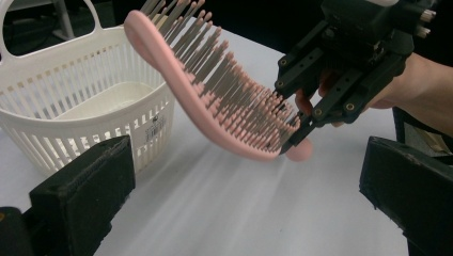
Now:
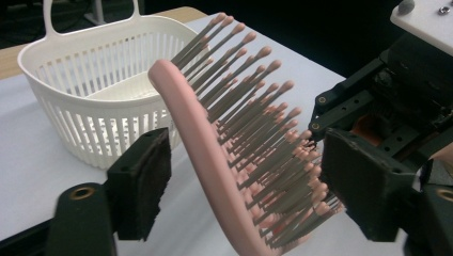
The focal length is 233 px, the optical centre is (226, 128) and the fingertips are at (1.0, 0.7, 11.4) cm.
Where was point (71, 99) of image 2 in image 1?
[36, 123]
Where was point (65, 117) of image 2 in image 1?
[33, 142]
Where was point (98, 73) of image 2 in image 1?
[67, 92]
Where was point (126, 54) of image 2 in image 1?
[94, 70]
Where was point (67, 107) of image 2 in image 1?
[33, 131]
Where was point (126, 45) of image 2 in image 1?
[92, 60]
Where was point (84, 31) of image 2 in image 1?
[44, 51]
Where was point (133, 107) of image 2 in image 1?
[101, 122]
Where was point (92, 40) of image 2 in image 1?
[54, 59]
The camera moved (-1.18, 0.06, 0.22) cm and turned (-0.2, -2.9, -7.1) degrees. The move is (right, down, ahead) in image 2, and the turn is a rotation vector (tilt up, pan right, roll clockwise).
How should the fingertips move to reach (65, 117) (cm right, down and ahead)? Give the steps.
Same point in image 1: (33, 142)
Lens distortion: small
Without the rotation = (33, 142) rotated by (0.2, 2.9, 7.1) degrees = (52, 118)
Disparity in x = 52 - 65 = -13 px
Pixels from centre = 52 - 226 = -174 px
Depth = (focal length * move right - pixels from centre * move ahead) / disparity = (233 * (-1.18) - (-174) * 0.22) / (-13) = (-274.94 - (-38.28)) / (-13) = -236.66 / (-13) = 18.2 cm
Right of the camera = (x - centre x) * depth / focal length = (65 - 226) * 18.2 / 233 = -12.6 cm
Down from the camera = (y - centre y) * depth / focal length = (117 - 128) * 18.2 / 233 = -0.9 cm
From the fingertips = (right, down, depth) - fingertips = (-12.6, -0.9, 18.2) - (1.0, 0.7, 11.4) = (-13.6, -1.6, 6.8) cm
Would closing now pinch that exact spot? no
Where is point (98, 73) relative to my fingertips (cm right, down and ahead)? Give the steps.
Same point in image 1: (67, 92)
Lens distortion: small
Without the rotation = (67, 92) rotated by (0.2, 2.9, 7.1) degrees = (89, 74)
Disparity in x = 89 - 98 = -9 px, too small to triangulate
Estimated depth: about 24.6 cm
Right of the camera = (x - centre x) * depth / focal length = (98 - 226) * 24.6 / 233 = -13.5 cm
Down from the camera = (y - centre y) * depth / focal length = (73 - 128) * 24.6 / 233 = -5.8 cm
From the fingertips = (right, down, depth) - fingertips = (-13.5, -5.8, 24.6) - (1.0, 0.7, 11.4) = (-14.5, -6.5, 13.2) cm
Would closing now pinch that exact spot? no
